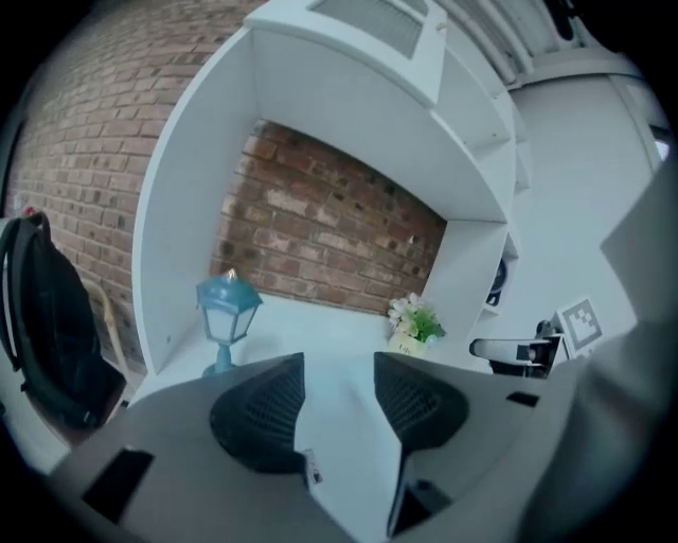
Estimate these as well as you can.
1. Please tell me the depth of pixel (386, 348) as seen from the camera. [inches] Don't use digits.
twenty inches
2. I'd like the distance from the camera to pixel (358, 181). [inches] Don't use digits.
nineteen inches
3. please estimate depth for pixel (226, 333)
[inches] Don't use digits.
six inches
